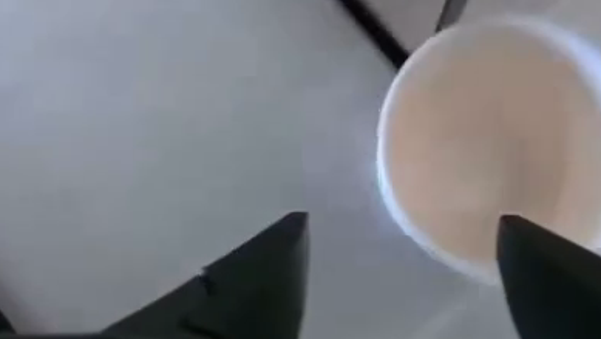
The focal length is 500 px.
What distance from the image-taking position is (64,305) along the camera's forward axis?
27.2 cm

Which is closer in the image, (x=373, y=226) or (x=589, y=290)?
(x=589, y=290)

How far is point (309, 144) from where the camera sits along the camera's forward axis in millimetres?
260

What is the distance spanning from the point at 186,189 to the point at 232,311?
20.7 centimetres

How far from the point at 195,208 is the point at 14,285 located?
9.9 cm

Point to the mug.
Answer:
(510, 143)

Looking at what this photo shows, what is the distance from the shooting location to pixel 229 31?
0.269 metres

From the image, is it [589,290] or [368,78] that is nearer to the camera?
[589,290]

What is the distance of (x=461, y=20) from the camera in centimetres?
25.3

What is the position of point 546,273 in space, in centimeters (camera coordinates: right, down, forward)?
(4.1, 1.7, 7.9)

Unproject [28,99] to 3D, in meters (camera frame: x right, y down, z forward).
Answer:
(-0.142, -0.037, 0.279)

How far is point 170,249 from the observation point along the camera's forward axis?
267mm

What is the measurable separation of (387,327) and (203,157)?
12.7 cm

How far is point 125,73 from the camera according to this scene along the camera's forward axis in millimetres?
274

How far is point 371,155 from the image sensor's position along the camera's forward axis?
0.839ft

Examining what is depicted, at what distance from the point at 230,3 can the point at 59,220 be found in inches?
5.64

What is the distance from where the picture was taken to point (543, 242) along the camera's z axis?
8.5 cm
